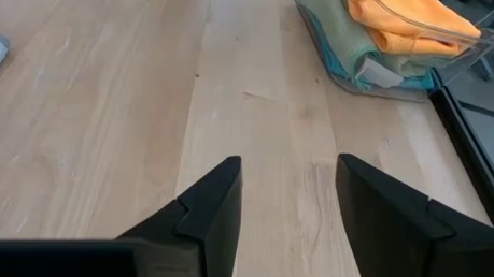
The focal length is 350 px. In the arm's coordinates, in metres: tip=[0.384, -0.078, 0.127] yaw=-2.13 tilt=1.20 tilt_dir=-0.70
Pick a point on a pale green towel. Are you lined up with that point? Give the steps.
Pale green towel: pixel (334, 16)
Where the gripper would land, going straight down: below the picture
Offset right in the picture: about 0.118 m
Offset up in the picture: about 0.315 m
Picture right, in the arm's axes = (cos(yaw), sin(yaw)) = (cos(-2.13), sin(-2.13)) = (-0.531, -0.848)
Picture up, in the arm's axes = (-sin(yaw), cos(yaw)) = (0.848, -0.531)
Move = offset right * picture right + offset up * picture up = 0.118 * (-0.531, -0.848) + 0.315 * (0.848, -0.531) = (0.204, -0.267) m
New position = tip + move = (0.384, -0.078) + (0.204, -0.267) = (0.588, -0.345) m
Length of the move = sqrt(0.204^2 + (-0.267)^2) = 0.336 m
Lined up (within 0.02 m)? 0.336 >= 0.02, so no
